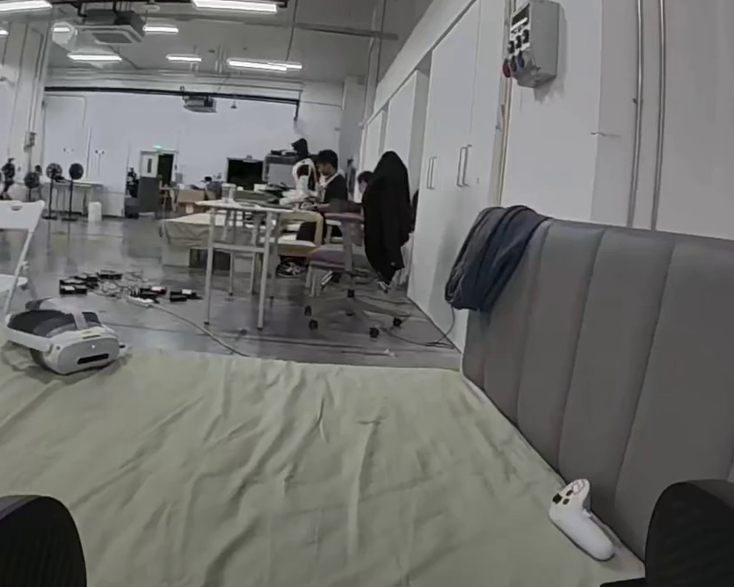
What's the depth of pixel (149,150) in this frame? [cm] Leave out the unit.
552

How far does the camera sit from pixel (59,377)? [cm] Leave out the unit.
83

Please determine how far apart pixel (556,370) and pixel (628,235) are. [cm] Leave out the unit.
24

I'd like to know how much farther pixel (694,185) is than pixel (556,370) from where the camera is. [cm] Leave out the unit.
96

camera to pixel (265,97) distance pls
[cm] Leave out the unit.
558

Depth of pixel (628,235) from the viewer? [cm] Leave out the unit.
60

What's the distance to pixel (374,254) from the camera position? [cm] Leave out the unit.
312

